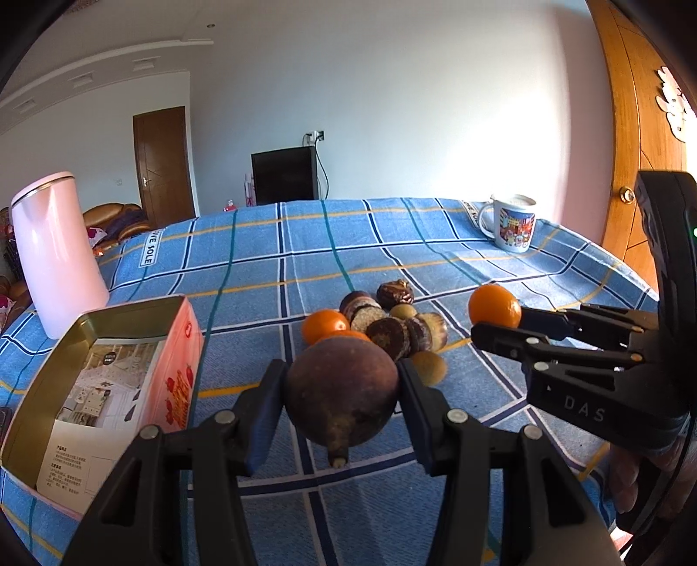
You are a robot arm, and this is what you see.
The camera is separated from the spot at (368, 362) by 3.9 inches.
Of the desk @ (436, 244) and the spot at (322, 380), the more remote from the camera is the desk @ (436, 244).
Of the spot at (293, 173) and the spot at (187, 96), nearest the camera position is the spot at (293, 173).
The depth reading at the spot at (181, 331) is 7.0 inches.
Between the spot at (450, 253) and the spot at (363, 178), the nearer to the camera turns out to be the spot at (450, 253).
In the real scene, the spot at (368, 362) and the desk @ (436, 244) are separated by 14.9 inches, point to point.
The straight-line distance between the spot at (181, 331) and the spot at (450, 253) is 14.5 inches.
